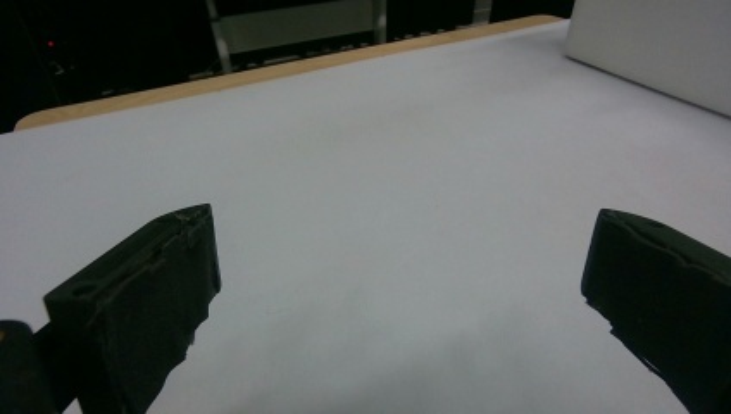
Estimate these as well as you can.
Q: Now determine: point [338, 325] or point [292, 80], which is farther from the camera?
A: point [292, 80]
Q: Now determine: point [302, 25] or point [319, 181], which is farther from the camera?
A: point [302, 25]
Q: Now determine: point [352, 363] or point [356, 211], which is farther from the camera?
A: point [356, 211]
